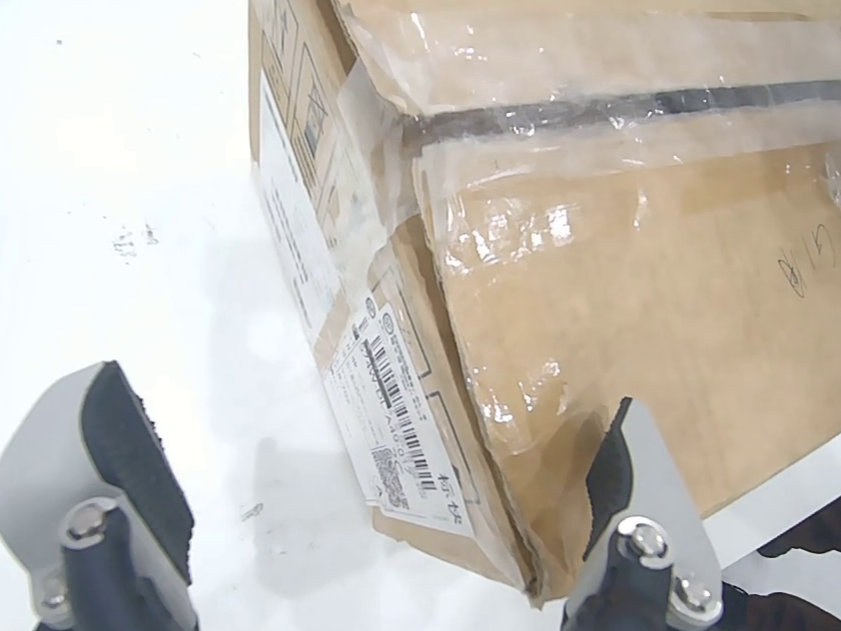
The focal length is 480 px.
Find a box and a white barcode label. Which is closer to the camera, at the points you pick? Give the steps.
Box: pixel (577, 145), depth ≈ 13.3 cm
White barcode label: pixel (391, 434), depth ≈ 18.5 cm
Depths: 13.3 < 18.5
Closer to the camera: box
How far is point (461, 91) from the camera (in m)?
0.121
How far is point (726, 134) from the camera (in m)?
0.154
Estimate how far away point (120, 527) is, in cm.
8.0
